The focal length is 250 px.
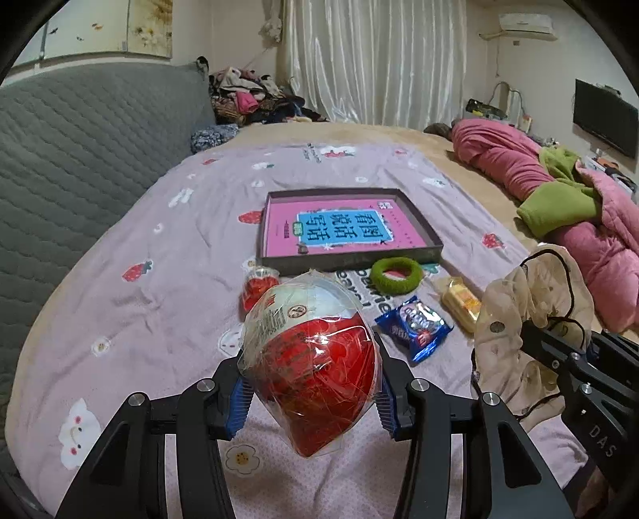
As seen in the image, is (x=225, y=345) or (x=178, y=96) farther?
(x=178, y=96)

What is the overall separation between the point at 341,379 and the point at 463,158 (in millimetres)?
1144

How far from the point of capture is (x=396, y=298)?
330 millimetres

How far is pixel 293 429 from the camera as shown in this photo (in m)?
0.07

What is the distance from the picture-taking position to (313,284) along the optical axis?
97 millimetres

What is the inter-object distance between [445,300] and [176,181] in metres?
0.77

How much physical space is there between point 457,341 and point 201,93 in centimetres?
176.8

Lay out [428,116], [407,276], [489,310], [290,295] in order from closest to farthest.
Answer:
[290,295] → [489,310] → [407,276] → [428,116]

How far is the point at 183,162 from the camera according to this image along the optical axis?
805 millimetres

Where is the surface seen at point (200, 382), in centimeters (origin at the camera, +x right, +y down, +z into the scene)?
(-4.1, 3.9, 7.5)

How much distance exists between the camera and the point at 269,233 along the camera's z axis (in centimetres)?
45.1

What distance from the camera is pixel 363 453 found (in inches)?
6.93

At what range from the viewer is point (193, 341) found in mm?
271

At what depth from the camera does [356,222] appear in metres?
0.48

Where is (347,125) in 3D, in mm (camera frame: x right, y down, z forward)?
(208, -974, 1406)

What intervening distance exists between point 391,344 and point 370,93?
2.77 meters

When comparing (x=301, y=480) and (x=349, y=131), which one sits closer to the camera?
(x=301, y=480)

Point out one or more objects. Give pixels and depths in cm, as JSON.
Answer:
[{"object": "bedspread", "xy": [160, 304], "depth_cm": 31.1}]
